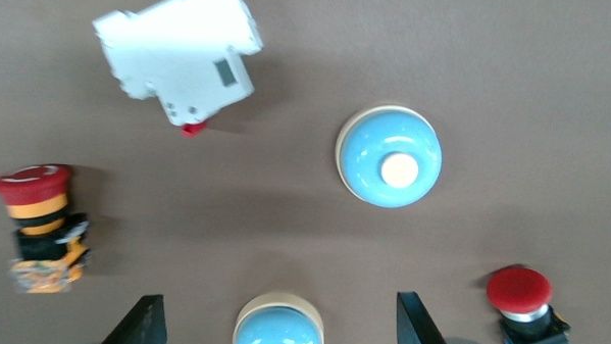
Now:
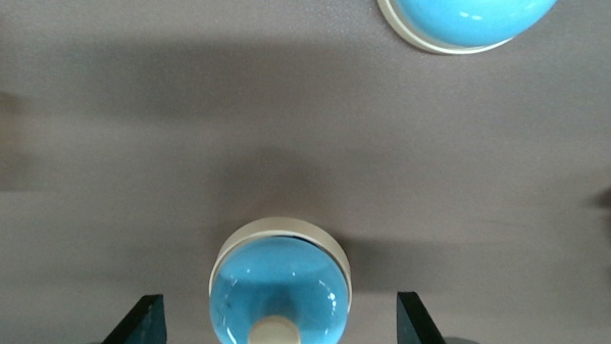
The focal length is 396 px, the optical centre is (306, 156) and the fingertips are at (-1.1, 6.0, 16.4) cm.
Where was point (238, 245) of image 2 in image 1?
[252, 311]
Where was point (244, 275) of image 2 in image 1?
[256, 331]
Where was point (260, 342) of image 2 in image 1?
out of view
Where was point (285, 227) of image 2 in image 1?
[281, 300]
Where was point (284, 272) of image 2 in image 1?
[281, 330]
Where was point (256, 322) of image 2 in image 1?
out of view
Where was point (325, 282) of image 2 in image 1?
[306, 335]
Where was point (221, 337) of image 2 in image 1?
out of view
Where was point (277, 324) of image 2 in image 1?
out of view
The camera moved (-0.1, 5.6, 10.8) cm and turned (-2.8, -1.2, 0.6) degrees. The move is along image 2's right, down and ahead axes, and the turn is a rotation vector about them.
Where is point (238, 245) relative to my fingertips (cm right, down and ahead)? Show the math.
Match in image 1: (252, 311)
Lens distortion: small
Without the rotation = (252, 311) rotated by (2.8, 1.2, -0.6) degrees = (263, 289)
Disparity in y = 289 - 245 = 44 px
Pixels from centre = 289 - 156 = 133 px
Depth = (focal length · move down - pixels from centre · move ahead) / disparity = (396 · 5.6 - 133 · 10.8) / 44 = (2217.6 - 1436.4) / 44 = 781.2 / 44 = 17.8 cm
Right of the camera = (x - centre x) · depth / focal length = (238 - 306) · 17.8 / 396 = -3.1 cm
Down from the camera = (y - centre y) · depth / focal length = (245 - 156) · 17.8 / 396 = 4.0 cm
Offset = (right, down, depth) - fingertips = (-3.1, 4.0, 17.8) - (-1.1, 6.0, 16.4) = (-2.0, -2.0, 1.4) cm
Between the fingers? no
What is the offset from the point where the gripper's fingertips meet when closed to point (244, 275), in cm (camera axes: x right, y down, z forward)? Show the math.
Match in image 1: (256, 331)
Lens distortion: small, but the parallax is too slight for a reliable depth
Depth ≈ 15.4 cm
Right of the camera = (x - centre x) · depth / focal length = (244 - 306) · 15.4 / 396 = -2.4 cm
Down from the camera = (y - centre y) · depth / focal length = (275 - 156) · 15.4 / 396 = 4.6 cm
Offset = (right, down, depth) - fingertips = (-2.4, 4.6, 15.4) - (-1.1, 6.0, 16.4) = (-1.3, -1.4, -1.0) cm
Between the fingers? maybe
